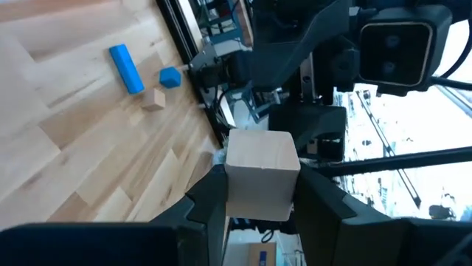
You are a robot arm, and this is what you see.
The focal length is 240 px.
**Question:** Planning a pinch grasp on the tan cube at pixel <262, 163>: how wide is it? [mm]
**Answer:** 28

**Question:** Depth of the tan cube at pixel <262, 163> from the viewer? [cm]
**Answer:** 9.8

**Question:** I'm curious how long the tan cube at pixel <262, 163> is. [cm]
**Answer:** 4.1

